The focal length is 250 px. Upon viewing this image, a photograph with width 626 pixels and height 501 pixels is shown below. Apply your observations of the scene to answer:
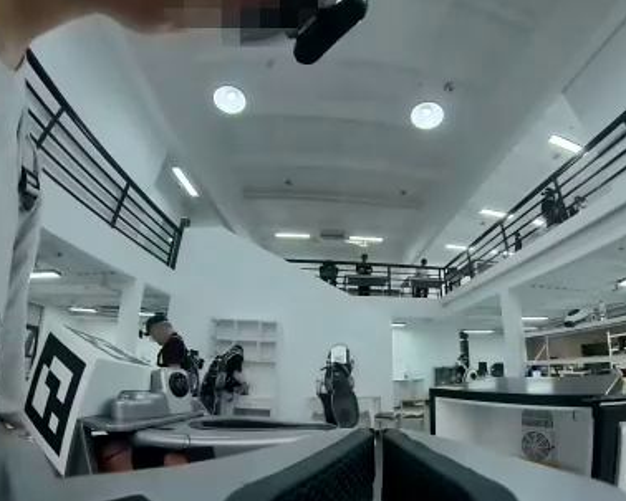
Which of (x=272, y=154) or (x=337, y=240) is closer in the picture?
(x=272, y=154)

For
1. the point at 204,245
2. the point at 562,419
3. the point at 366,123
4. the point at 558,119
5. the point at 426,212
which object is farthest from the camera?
the point at 426,212

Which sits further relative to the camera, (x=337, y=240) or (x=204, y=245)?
(x=337, y=240)

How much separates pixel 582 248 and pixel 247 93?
5.127m

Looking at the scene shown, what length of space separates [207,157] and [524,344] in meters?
6.684

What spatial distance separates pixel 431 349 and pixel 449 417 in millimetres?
5217

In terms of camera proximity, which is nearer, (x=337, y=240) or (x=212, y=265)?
(x=212, y=265)

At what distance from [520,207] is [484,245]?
0.998 meters

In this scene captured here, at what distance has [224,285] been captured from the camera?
4.546 m

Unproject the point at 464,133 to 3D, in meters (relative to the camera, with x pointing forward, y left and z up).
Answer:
(3.957, -2.562, 2.264)

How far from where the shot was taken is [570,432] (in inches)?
11.11

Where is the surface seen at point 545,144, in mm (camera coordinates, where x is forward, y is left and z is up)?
(3117, -3721, 2080)

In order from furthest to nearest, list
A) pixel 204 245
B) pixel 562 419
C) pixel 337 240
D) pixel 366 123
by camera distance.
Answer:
pixel 337 240 → pixel 204 245 → pixel 366 123 → pixel 562 419

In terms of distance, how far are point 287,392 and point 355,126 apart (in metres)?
4.693

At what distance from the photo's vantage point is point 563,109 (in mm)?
2389

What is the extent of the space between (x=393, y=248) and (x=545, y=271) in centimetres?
489.4

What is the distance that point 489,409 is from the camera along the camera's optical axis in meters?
0.510

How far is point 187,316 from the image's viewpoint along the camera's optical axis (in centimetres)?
429.6

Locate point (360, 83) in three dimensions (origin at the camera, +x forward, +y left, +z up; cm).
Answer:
(370.2, -60.2, 263.2)

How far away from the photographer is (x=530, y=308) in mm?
3137

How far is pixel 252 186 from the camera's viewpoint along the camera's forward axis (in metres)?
6.297

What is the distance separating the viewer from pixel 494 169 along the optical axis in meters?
3.983

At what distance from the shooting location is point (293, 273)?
4.714 m
